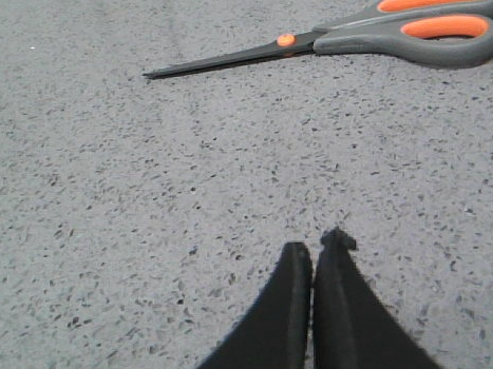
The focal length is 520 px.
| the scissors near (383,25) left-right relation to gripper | Right. |
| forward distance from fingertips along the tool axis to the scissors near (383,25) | 0.185 metres. |
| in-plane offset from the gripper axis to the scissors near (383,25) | 0.040 metres right; 0.027 metres up. |
